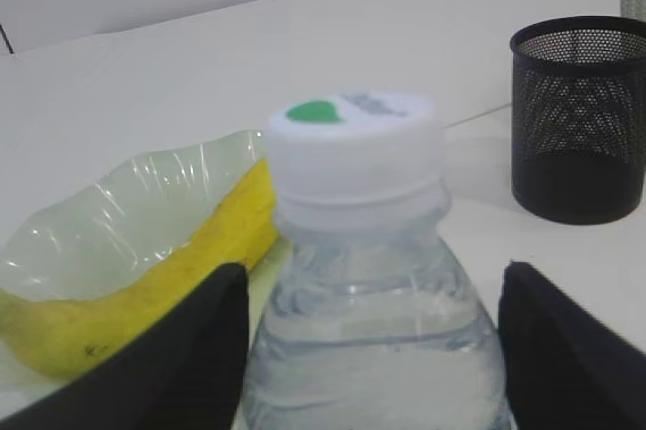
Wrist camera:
Going by the hand-eye camera, the hand must shift toward the banana located at (61, 338) down.
Measured along the approach axis, the fingertips are short of the banana located at (61, 338) by 10 cm.
Aligning the TCP with the banana located at (61, 338) requires a shift to the left.
Measured along the approach axis, the fingertips are short of the translucent pale green ruffled plate located at (92, 243) by 19 cm.
The left/right displacement of the translucent pale green ruffled plate located at (92, 243) relative to the tool tip is 16 cm left.
